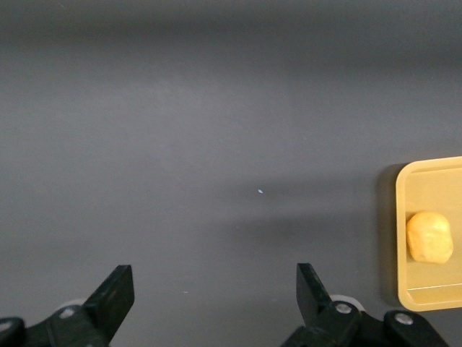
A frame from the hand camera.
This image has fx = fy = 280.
(1) What distance separates the potato from the camera, in cm? Just the number.
Solution: 43.8
(2) Horizontally speaking, is the potato right of the tool tip? (yes/no)
Solution: yes
